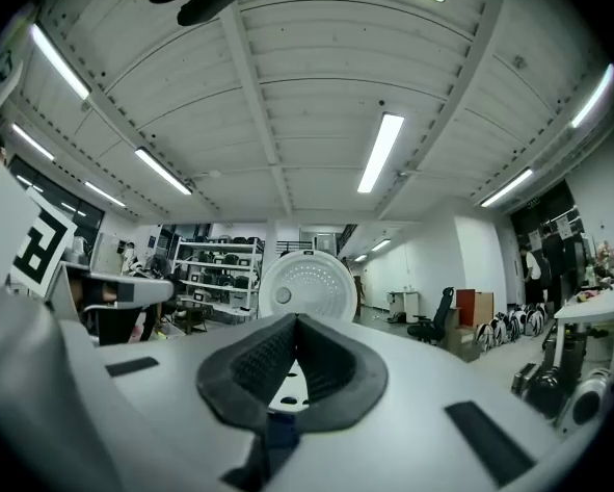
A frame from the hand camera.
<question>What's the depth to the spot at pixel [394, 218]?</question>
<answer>Approx. 343.7 cm</answer>
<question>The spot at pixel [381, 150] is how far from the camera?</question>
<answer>Approx. 138.2 cm</answer>
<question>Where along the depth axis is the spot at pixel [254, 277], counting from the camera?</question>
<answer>Approx. 299.2 cm</answer>
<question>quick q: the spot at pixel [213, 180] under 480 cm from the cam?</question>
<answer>Yes</answer>
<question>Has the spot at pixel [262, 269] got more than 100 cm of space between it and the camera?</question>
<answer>Yes</answer>
